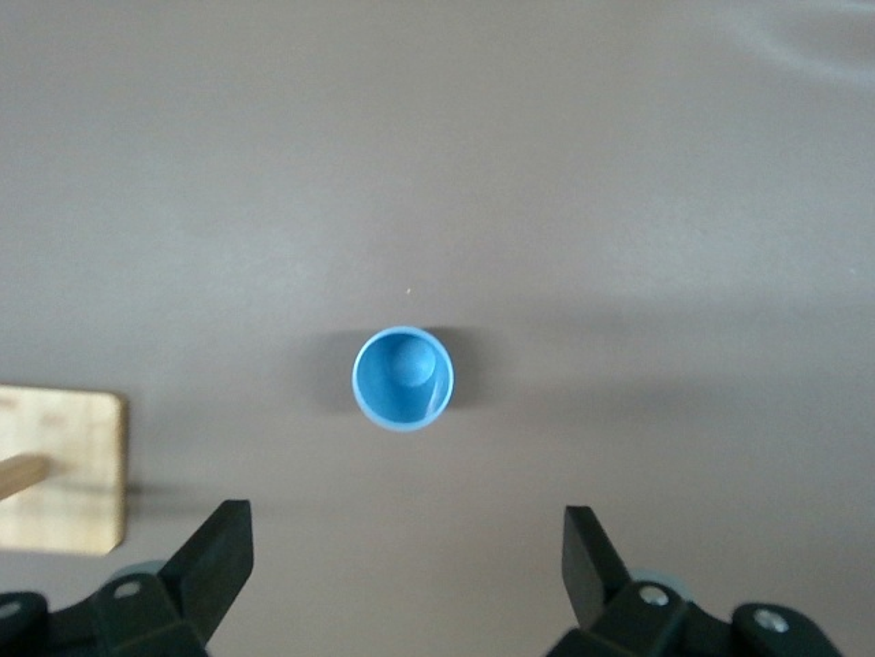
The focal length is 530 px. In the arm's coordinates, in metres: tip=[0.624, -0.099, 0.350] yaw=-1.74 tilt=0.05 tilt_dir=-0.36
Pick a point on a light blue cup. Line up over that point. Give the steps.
Light blue cup: pixel (402, 370)
Where the gripper would land: (428, 385)
Gap right in the picture ≈ -0.025 m
Gap up in the picture ≈ 0.014 m
Picture right, in the arm's axes = (cos(yaw), sin(yaw)) = (cos(-1.74), sin(-1.74)) = (-0.168, -0.986)
Picture up, in the arm's axes = (-sin(yaw), cos(yaw)) = (0.986, -0.168)
Move = gap right × picture right + gap up × picture up = -0.025 × (-0.168, -0.986) + 0.014 × (0.986, -0.168) = (0.018, 0.022) m
Target = tip + move = (0.624, -0.099) + (0.018, 0.022) = (0.642, -0.077) m
Distance to move = √(0.018² + 0.022²) = 0.028 m
Lined up already (within 0.02 m)? 0.028 ≥ 0.02, so no
